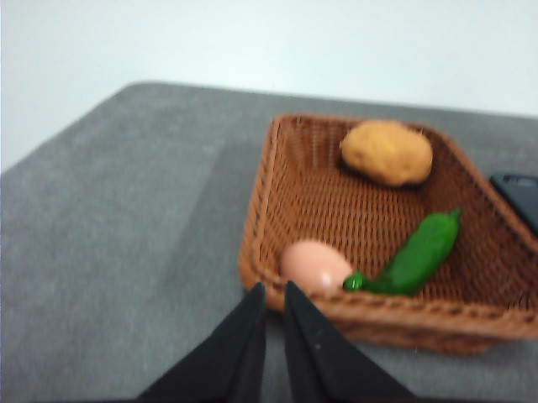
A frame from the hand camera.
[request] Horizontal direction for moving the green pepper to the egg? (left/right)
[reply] left
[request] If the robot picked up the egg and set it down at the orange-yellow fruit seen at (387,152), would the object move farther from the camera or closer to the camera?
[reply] farther
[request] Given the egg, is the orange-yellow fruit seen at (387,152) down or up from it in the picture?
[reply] up
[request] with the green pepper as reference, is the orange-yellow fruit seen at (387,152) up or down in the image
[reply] up
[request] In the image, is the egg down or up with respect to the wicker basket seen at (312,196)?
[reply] down
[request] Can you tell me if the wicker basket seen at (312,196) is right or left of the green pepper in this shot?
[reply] left
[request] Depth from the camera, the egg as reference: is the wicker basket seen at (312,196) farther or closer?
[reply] farther
